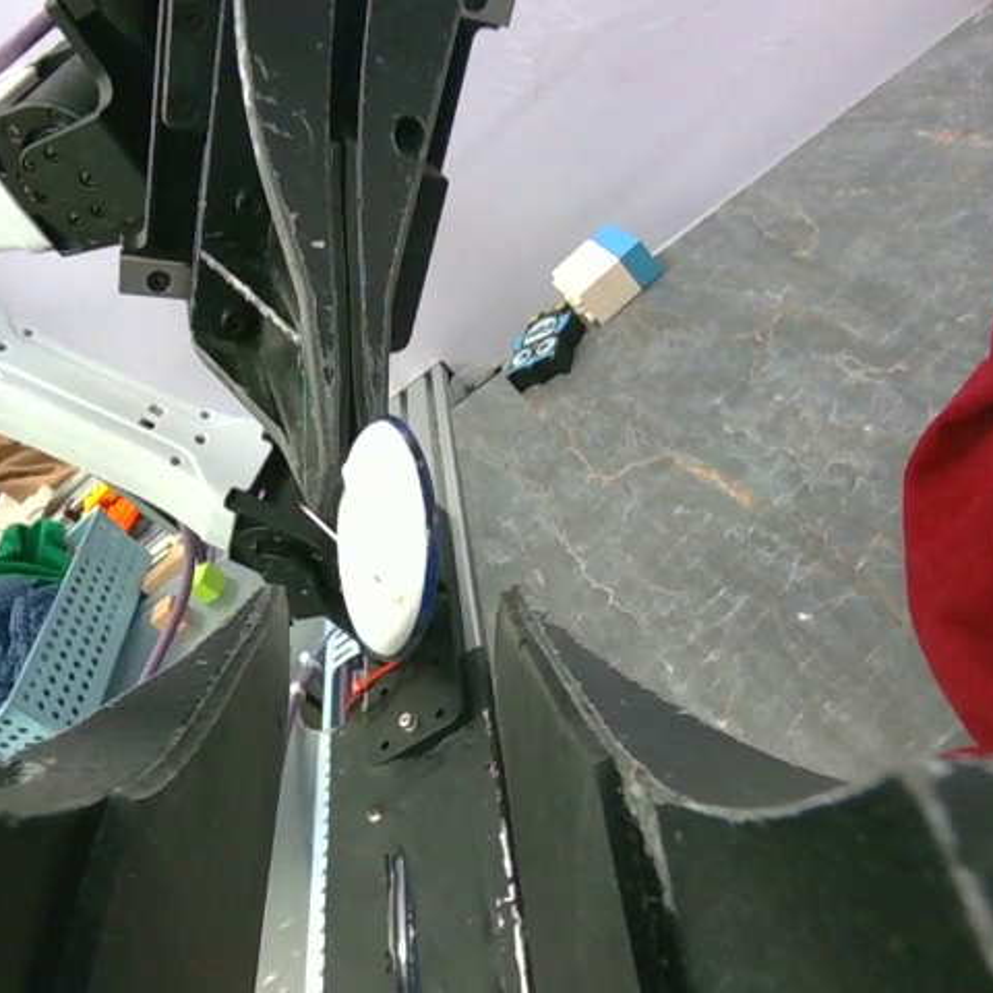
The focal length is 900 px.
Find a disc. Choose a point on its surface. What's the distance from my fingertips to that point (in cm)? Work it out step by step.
Where the fingertips would meet: at (391, 600), depth: about 15.0 cm
Disc: at (389, 495), depth: about 15.6 cm
Forward = object depth - fingertip depth = 15.6 - 15.0 = 0.6 cm
Right of the fingertips: about 0.0 cm
Down from the fingertips: about -1.7 cm
Straight-line distance = sqrt(forward^2 + right^2 + down^2) = sqrt(0.6^2 + 0.0^2 + (-1.7)^2) = 1.8 cm
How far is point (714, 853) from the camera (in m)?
0.05
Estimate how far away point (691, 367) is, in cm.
55.3
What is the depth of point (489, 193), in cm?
72.3
